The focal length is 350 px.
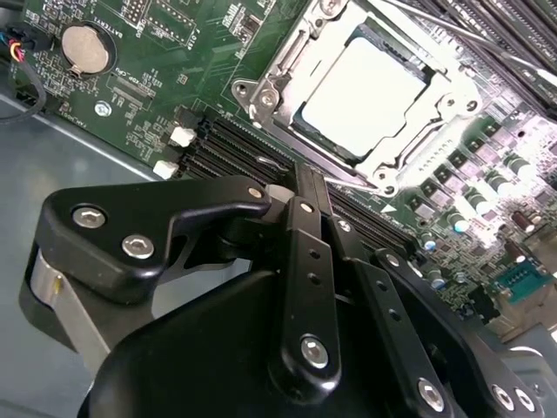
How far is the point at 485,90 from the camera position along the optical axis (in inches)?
6.23

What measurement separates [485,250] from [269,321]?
18.6 centimetres

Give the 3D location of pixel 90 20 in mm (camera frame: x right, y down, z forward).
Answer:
(-82, -82, 149)

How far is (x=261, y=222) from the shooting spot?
0.11m

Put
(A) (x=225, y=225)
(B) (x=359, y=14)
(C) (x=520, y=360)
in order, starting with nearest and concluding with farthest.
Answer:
(A) (x=225, y=225) < (B) (x=359, y=14) < (C) (x=520, y=360)

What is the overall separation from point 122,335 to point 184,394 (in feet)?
0.07

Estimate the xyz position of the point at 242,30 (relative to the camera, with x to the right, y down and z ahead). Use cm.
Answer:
(-1.5, -7.7, 14.9)

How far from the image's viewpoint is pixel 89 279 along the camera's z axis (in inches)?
2.72

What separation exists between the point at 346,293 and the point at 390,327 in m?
0.02

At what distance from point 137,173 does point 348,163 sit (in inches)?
4.30

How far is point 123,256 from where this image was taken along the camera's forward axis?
6.9cm

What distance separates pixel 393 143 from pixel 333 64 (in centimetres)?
4.9

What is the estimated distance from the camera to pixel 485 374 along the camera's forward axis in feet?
0.26

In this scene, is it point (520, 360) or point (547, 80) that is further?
point (520, 360)

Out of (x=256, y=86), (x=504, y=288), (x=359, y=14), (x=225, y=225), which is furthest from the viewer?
(x=504, y=288)

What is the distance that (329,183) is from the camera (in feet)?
0.61

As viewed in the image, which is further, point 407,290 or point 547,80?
point 547,80

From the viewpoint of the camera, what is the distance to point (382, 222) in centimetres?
19.7

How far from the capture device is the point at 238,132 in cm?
17.1

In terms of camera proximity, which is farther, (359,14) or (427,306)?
(359,14)

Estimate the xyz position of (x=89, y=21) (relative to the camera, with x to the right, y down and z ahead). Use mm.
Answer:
(-82, -81, 149)

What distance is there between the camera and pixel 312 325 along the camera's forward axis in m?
0.07

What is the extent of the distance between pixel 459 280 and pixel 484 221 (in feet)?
0.14
